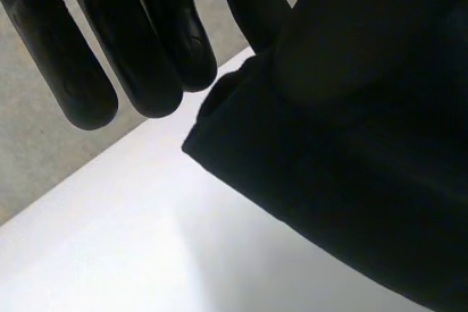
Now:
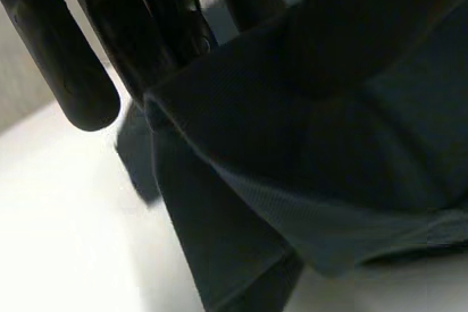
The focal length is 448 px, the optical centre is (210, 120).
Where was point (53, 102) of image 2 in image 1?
[123, 137]
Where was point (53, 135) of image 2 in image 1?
[125, 183]
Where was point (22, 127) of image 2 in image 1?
[90, 168]
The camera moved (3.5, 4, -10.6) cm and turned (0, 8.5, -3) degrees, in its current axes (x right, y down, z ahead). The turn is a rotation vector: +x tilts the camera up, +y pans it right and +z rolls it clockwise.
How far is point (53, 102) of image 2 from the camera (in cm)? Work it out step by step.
Same point in image 1: (123, 137)
Lens distortion: small
Corrected for the turn = (123, 137) rotated by (0, -8.5, 3) degrees = (51, 131)
Parallax in y = 131 - 102 = 29 px
Pixels from centre = 131 - 120 = 11 px
Depth = (focal length · move down - pixels from centre · move ahead) / parallax = (448 · 4 - 11 · (-10.6)) / 29 = (1792 - (-116.6)) / 29 = 1908.6 / 29 = 65.8 cm
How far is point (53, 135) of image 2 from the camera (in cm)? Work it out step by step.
Same point in image 1: (125, 183)
Lens distortion: small
Corrected for the turn = (125, 183) rotated by (0, -8.5, 3) degrees = (50, 179)
Parallax in y = 179 - 135 = 44 px
Pixels from centre = 179 - 120 = 59 px
Depth = (focal length · move down - pixels from centre · move ahead) / parallax = (448 · 4 - 59 · (-10.6)) / 44 = (1792 - (-625.4)) / 44 = 2417.4 / 44 = 54.9 cm
